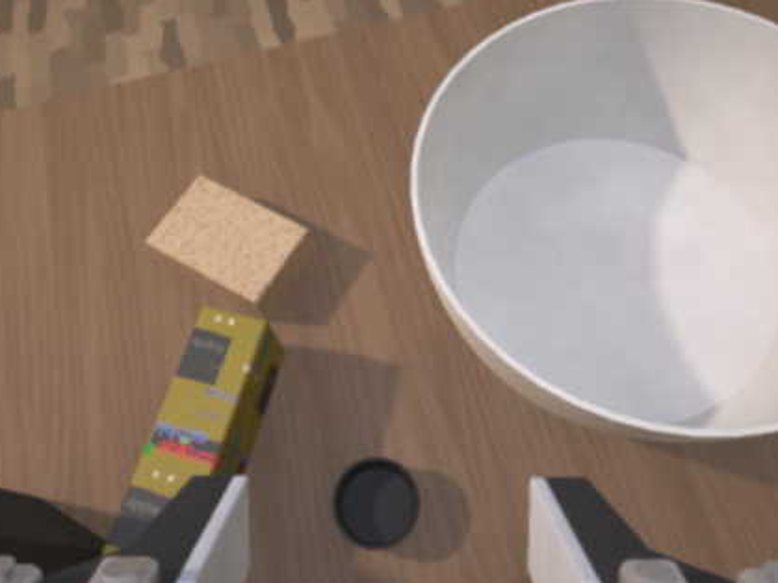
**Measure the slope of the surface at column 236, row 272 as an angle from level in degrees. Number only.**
0

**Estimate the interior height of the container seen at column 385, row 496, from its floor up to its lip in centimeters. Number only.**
1.0

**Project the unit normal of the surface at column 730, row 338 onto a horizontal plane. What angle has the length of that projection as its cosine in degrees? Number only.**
90

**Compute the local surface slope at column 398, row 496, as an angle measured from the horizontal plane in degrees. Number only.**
1

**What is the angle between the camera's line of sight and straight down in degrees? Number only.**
24

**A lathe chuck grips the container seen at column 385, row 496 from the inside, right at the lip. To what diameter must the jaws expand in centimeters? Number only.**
2.8

